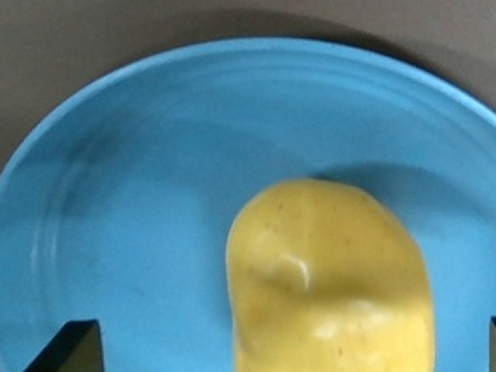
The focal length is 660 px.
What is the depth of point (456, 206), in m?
0.206
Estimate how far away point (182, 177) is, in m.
0.213
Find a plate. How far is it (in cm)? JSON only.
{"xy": [111, 209], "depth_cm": 21.8}
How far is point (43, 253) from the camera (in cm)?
21.9
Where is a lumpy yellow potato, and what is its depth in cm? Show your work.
Position in the image: (326, 272)
Edge pixels: (235, 331), (431, 316)
Size in the image = √((431 − 235)² + (331 − 316)²) = 197 px
Actual size ≈ 5.4 cm
Depth = focal length × actual size / size in the image = 660 × 5.4 / 197 = 18.1 cm
